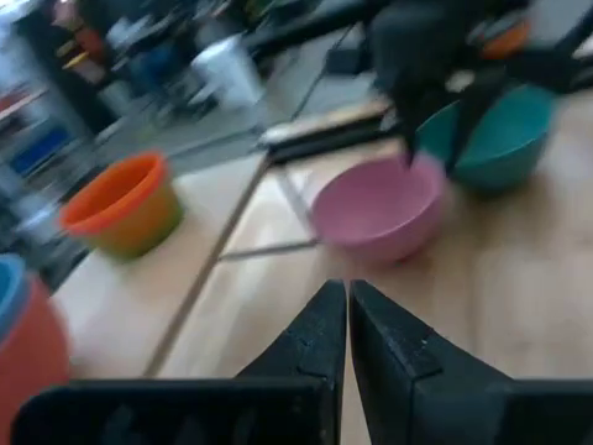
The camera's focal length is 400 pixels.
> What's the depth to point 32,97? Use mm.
About 4102 millimetres
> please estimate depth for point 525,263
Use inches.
About 14.6 inches
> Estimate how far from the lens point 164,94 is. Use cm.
About 474.2 centimetres
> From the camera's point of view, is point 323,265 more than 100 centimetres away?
No
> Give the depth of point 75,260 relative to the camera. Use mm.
About 2941 millimetres
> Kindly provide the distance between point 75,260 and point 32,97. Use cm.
About 220.0 centimetres
